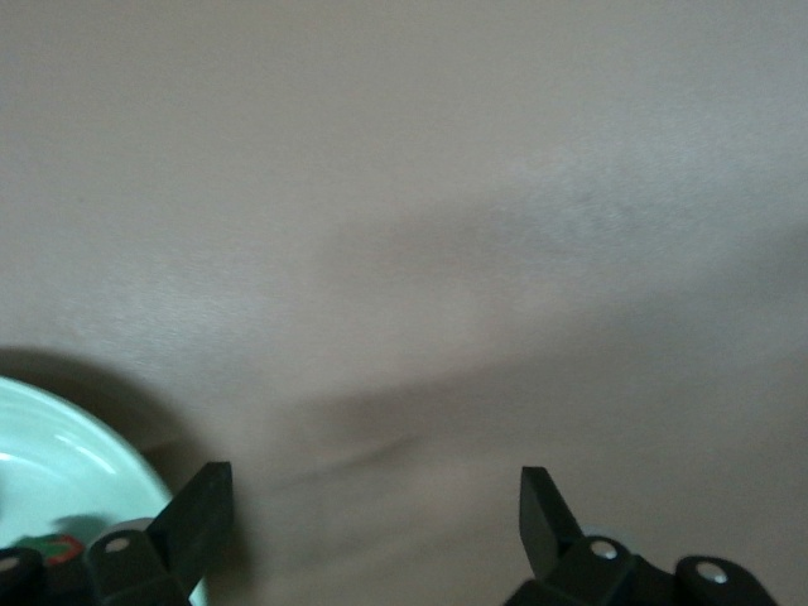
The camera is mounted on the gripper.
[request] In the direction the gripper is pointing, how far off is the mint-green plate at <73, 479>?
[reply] 0.030 metres
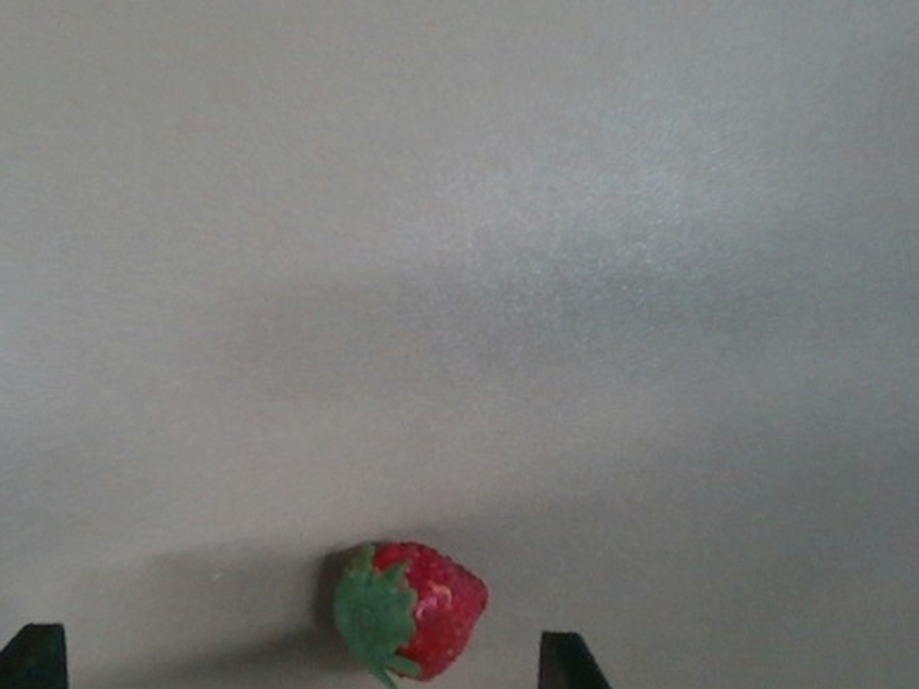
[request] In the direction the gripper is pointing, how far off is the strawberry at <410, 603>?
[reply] 0.018 metres
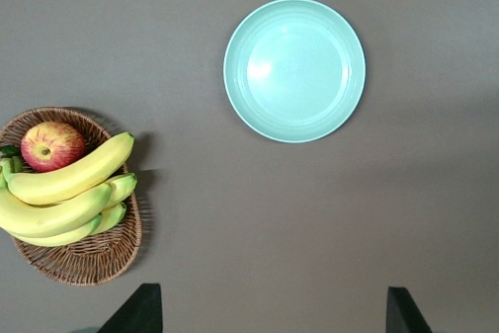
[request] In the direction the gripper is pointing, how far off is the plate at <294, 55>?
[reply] 0.404 metres
